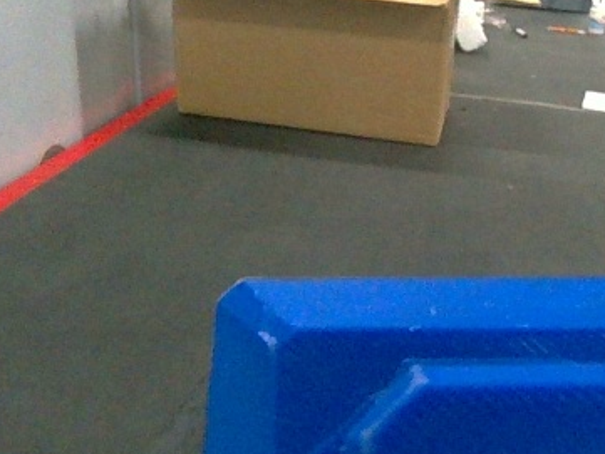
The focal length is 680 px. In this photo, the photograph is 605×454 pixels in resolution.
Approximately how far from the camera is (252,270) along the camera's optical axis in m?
0.741

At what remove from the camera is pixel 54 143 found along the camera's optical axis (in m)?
1.027

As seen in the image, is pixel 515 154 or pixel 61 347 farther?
pixel 515 154

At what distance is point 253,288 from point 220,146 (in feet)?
3.389

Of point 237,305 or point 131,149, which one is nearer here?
point 237,305

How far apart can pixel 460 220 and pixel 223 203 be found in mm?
307

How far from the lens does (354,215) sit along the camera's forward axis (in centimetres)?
87.3

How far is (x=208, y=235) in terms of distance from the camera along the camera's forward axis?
81.4cm

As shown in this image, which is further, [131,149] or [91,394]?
[131,149]

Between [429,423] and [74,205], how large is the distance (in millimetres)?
876

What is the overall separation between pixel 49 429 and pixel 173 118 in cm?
76.5

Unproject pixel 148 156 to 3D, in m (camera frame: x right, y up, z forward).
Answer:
(-0.227, 0.106, 1.037)

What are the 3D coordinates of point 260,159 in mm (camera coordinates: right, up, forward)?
(-62, 103, 1043)

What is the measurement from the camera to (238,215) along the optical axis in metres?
0.865

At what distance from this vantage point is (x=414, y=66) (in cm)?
106.5

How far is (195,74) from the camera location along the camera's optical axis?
1.170 m

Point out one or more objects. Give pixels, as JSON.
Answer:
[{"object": "brown box", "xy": [314, 52]}]

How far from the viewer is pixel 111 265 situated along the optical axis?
0.744 m
